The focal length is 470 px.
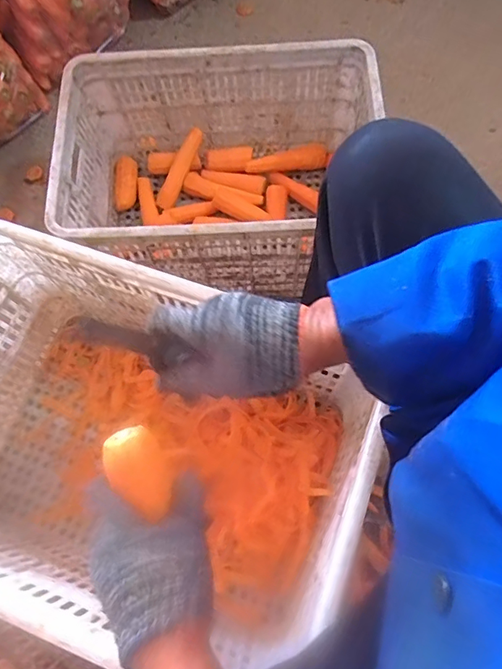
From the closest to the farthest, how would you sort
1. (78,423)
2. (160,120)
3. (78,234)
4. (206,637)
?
(206,637) < (78,234) < (78,423) < (160,120)

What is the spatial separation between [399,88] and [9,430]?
1121mm

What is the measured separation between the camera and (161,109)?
3.077 ft

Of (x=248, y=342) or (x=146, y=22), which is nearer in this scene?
(x=248, y=342)

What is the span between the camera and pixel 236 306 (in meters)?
0.363

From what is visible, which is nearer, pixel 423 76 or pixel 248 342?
pixel 248 342

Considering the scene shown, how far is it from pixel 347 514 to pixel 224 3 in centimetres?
133.9

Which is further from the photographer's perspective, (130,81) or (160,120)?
(160,120)

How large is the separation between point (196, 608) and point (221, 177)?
857 millimetres

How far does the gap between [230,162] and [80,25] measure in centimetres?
48.2

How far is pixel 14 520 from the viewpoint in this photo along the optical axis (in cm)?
79.9

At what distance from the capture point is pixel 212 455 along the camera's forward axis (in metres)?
0.779

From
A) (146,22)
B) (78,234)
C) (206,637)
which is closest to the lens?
(206,637)

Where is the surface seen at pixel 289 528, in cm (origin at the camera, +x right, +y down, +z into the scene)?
(6.0, 30.8, 74.3)

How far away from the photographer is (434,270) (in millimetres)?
344

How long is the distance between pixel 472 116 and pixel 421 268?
95.5cm

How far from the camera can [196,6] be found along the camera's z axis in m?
1.261

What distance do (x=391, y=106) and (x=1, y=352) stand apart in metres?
0.996

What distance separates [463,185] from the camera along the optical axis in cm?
43.4

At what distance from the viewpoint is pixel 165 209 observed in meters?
0.955

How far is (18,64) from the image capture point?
3.300ft

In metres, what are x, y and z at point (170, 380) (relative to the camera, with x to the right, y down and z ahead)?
(-0.064, 0.036, 0.370)

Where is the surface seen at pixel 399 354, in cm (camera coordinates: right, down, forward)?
(10.7, 1.5, 33.9)
